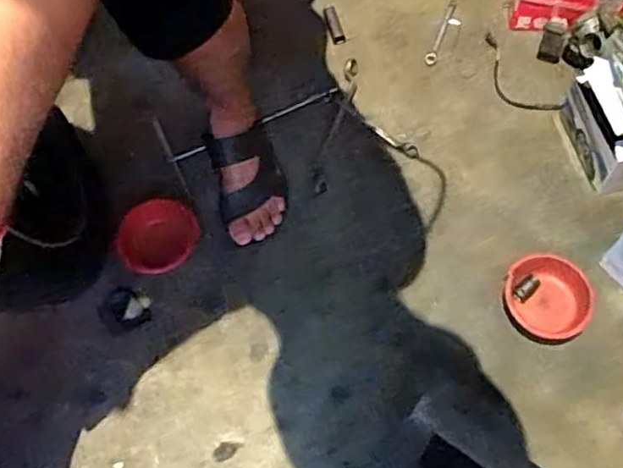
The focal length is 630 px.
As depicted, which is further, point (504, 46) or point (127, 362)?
point (504, 46)

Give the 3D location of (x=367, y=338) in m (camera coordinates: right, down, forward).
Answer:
(0.083, 0.151, 0.934)

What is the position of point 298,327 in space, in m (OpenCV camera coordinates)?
(-0.018, 0.137, 0.952)

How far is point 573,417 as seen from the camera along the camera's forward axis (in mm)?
856

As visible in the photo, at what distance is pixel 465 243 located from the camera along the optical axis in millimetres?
982

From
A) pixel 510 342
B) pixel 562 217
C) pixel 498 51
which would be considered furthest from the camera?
pixel 498 51

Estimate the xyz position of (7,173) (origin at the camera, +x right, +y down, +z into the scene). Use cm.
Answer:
(-19.9, -4.0, 42.3)

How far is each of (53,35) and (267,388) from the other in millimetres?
653

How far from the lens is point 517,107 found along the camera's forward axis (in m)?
1.08

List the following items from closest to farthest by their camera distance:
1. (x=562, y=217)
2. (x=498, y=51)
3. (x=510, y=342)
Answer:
(x=510, y=342)
(x=562, y=217)
(x=498, y=51)

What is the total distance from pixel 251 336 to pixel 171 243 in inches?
7.80

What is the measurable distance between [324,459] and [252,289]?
10.49 inches

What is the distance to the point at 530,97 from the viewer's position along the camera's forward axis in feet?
3.56

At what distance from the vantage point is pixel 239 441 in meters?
0.88

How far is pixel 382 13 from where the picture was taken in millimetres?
1171

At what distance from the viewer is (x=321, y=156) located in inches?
41.20

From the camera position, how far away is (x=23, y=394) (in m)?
0.91

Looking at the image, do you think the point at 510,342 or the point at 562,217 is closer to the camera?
the point at 510,342

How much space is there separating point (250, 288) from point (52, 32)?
26.37 inches

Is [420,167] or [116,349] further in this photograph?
[420,167]

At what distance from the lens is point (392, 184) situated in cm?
102.2

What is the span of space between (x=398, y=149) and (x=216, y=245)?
0.34m

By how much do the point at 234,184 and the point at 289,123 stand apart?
6.29 inches
